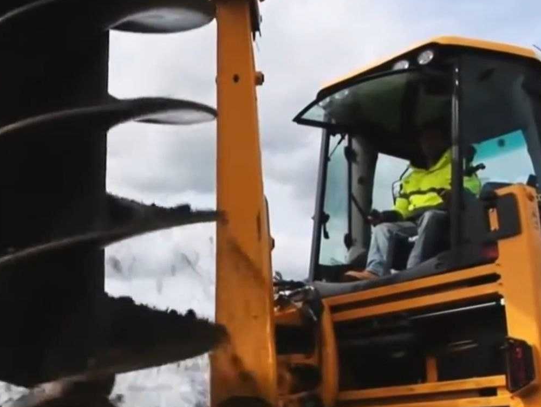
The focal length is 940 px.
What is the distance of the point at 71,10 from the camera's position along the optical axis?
6.67ft

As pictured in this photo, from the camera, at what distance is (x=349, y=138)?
5.84 metres

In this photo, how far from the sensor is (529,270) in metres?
3.98

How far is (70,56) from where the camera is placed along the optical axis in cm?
210

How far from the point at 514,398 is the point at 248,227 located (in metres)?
1.33

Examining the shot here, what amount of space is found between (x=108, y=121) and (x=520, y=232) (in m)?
2.55

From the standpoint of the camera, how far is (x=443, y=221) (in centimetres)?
462

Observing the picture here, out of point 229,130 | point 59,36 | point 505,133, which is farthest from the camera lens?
point 505,133

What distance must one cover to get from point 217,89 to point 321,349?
1.30 metres

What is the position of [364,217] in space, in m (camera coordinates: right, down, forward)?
(0.58, 0.08, 5.81)

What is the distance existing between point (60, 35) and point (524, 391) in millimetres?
2648

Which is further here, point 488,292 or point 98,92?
point 488,292

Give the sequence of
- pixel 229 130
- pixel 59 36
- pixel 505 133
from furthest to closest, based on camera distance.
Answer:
pixel 505 133 → pixel 229 130 → pixel 59 36

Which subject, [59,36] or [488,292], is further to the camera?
[488,292]

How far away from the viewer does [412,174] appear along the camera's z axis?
5.19 m

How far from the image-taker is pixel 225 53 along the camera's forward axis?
395cm

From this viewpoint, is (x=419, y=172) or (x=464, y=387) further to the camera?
(x=419, y=172)

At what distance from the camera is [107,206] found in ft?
6.98

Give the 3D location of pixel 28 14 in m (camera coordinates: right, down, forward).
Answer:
(-0.52, -0.40, 1.99)

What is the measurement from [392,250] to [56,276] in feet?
10.5

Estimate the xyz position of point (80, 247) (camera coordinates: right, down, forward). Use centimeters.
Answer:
(-39, 9, 192)

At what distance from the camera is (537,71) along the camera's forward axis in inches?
198

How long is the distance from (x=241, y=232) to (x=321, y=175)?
2.19 m
